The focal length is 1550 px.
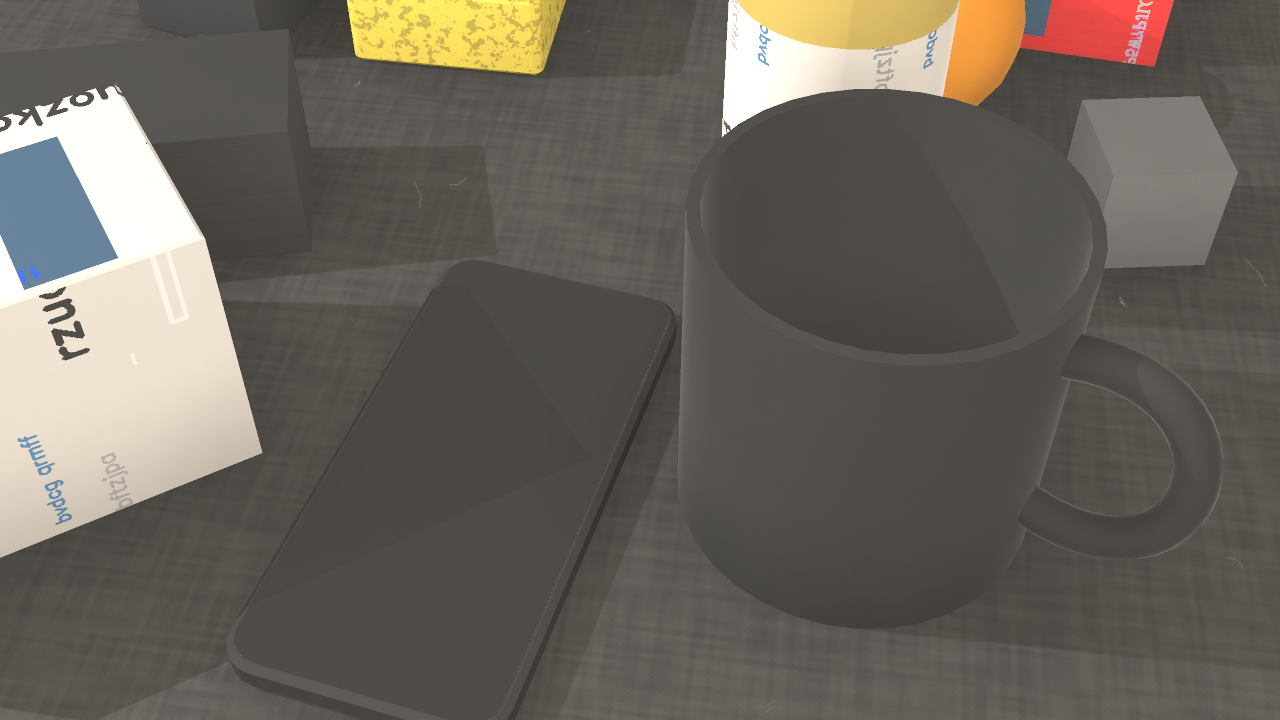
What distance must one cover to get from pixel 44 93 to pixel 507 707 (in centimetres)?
22.1

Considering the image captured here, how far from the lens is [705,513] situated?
0.363 meters

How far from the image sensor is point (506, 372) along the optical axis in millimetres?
403

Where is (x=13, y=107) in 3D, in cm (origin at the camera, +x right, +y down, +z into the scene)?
(-17.1, -6.9, 42.3)

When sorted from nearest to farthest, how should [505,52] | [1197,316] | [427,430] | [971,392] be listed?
[971,392]
[427,430]
[1197,316]
[505,52]

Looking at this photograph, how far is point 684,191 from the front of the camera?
1.530ft

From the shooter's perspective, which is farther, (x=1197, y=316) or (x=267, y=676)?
(x=1197, y=316)

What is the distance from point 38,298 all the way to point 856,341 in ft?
0.664

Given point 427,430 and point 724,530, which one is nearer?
point 724,530

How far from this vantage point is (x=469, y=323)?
416mm

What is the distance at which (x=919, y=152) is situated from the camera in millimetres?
362

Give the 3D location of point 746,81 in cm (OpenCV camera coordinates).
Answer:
(2.7, -7.0, 38.8)

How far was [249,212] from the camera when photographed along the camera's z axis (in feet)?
1.423

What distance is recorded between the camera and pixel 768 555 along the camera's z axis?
35.0cm

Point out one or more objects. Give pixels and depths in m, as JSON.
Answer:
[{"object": "phone", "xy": [458, 501], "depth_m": 0.374}]

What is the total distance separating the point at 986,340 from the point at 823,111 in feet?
0.248

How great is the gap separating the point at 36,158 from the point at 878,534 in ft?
0.691

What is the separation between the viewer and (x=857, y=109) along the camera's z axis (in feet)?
1.166
